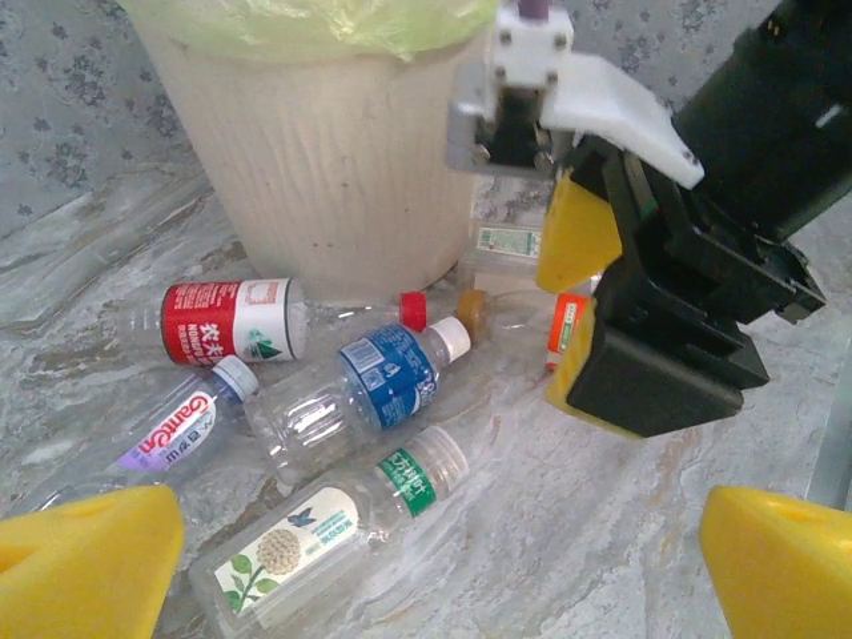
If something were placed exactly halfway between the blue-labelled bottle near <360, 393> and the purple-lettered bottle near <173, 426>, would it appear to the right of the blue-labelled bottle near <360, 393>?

No.

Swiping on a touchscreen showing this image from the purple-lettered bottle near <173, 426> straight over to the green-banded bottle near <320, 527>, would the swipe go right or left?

Right.

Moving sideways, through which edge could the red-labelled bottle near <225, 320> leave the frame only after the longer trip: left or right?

Right.

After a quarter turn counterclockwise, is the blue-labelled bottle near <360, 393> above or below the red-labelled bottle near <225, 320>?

Above.

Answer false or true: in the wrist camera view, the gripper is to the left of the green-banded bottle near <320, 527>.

False.

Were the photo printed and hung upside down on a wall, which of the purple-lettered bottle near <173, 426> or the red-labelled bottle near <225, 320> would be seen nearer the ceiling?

The purple-lettered bottle.

